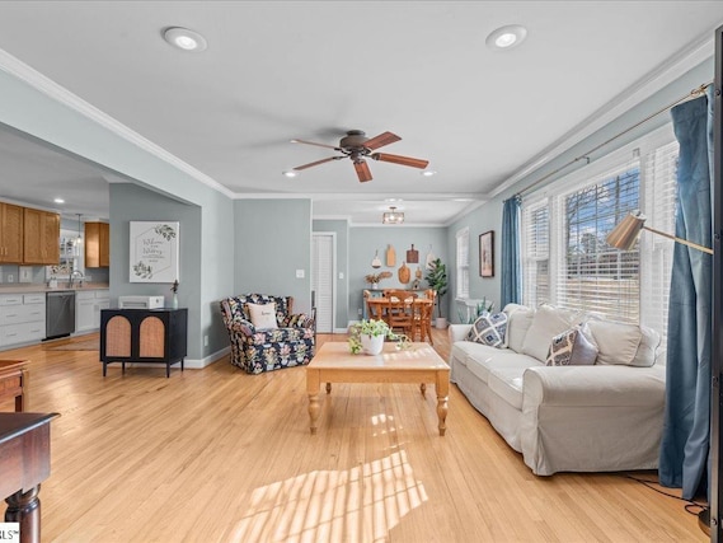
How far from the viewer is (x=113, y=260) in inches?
205

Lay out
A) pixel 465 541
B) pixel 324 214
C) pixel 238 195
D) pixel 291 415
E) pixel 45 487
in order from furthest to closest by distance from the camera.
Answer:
pixel 324 214
pixel 238 195
pixel 291 415
pixel 45 487
pixel 465 541

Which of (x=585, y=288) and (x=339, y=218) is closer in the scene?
(x=585, y=288)

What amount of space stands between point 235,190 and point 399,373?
13.2 ft

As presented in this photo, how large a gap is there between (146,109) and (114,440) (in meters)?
2.46

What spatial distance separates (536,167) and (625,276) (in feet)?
5.84

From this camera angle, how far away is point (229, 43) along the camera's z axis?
2.20 meters

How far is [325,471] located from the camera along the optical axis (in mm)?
2464

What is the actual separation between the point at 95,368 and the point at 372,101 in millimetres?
4837

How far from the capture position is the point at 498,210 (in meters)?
5.77

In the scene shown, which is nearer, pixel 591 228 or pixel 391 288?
pixel 591 228

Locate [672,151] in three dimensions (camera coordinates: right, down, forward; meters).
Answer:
(2.00, -0.77, 2.58)

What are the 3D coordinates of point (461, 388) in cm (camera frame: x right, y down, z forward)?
(103, 120, 414)

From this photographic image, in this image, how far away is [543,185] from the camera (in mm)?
4279

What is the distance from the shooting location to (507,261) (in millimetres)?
5022

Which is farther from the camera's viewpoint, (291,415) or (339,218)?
(339,218)

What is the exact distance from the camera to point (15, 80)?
2.44 m

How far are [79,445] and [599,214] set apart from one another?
435 centimetres

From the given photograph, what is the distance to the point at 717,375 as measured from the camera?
1.38m

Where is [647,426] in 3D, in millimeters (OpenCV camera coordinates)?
(1708, 925, 2404)

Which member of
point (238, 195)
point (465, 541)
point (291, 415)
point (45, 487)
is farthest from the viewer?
point (238, 195)

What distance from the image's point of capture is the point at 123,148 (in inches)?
139

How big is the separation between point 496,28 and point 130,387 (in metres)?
4.62
